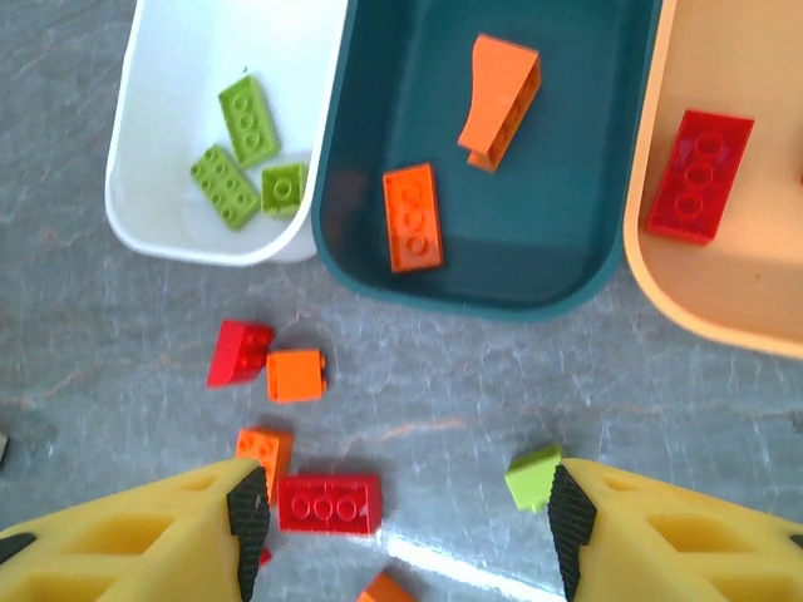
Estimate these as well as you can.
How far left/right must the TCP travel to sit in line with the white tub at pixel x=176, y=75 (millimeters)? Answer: 172 left
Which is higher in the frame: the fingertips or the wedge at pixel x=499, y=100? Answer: the wedge at pixel x=499, y=100
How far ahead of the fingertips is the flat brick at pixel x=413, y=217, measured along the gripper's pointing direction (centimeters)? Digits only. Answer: 23.3
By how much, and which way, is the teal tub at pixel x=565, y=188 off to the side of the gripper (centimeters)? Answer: 9.4 right
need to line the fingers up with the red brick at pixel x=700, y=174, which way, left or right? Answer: right
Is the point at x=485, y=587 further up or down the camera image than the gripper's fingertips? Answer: down
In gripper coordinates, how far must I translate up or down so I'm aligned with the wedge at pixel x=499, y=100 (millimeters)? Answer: 51 up
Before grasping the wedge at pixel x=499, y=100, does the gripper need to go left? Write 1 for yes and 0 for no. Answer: 0
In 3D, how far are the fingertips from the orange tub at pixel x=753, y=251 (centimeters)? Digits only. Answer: 25.0
